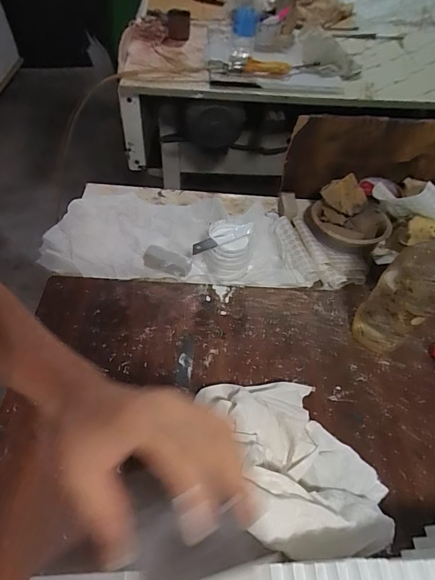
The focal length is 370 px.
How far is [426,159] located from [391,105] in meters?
0.555

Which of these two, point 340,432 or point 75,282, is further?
point 75,282

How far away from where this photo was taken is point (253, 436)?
14.91 inches

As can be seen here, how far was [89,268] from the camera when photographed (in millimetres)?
584

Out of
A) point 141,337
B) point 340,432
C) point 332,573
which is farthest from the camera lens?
point 141,337

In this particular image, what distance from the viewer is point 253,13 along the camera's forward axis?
1.846 meters

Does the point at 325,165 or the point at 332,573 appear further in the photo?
the point at 325,165

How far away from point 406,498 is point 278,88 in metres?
1.153

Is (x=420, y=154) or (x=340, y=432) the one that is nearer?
(x=340, y=432)

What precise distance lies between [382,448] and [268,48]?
1.783 metres

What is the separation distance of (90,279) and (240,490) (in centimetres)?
41.0

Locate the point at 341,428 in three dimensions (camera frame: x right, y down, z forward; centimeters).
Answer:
(14.5, 16.2, 43.5)

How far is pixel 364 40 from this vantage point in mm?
2022

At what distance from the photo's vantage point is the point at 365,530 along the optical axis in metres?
0.337

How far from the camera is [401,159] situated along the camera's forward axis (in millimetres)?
704

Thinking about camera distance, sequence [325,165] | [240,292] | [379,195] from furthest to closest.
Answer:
[325,165]
[379,195]
[240,292]

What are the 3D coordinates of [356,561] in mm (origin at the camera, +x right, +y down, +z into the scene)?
(99, 193, 264)

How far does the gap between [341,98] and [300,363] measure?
40.00 inches

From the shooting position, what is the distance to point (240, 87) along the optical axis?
3.817 feet

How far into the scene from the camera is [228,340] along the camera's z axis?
19.72 inches

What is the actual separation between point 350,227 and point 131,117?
34.61 inches

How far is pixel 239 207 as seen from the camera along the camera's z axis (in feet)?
2.377

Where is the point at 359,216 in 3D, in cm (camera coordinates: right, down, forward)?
(24.3, -12.6, 64.0)
